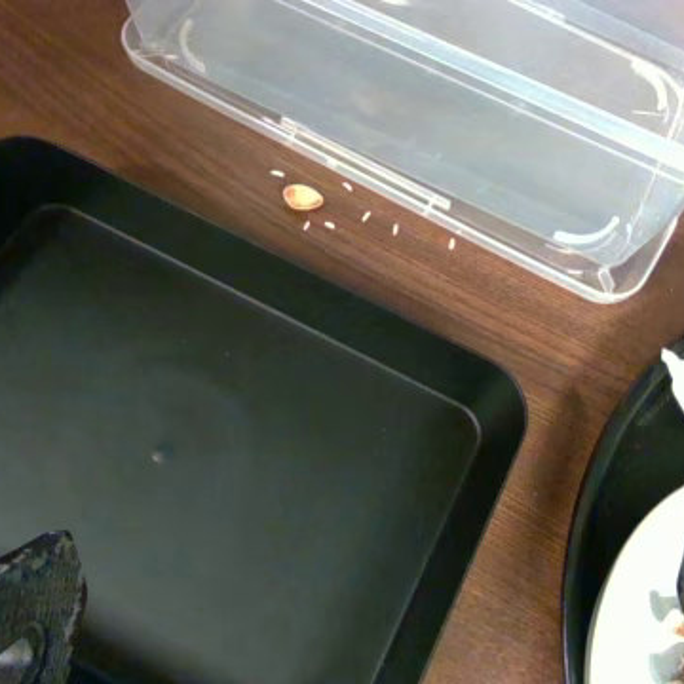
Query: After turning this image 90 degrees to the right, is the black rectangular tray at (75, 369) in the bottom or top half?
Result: Top.
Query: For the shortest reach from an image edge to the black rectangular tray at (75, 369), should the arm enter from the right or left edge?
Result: Left.
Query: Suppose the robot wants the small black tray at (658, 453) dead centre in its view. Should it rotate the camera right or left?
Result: Right.
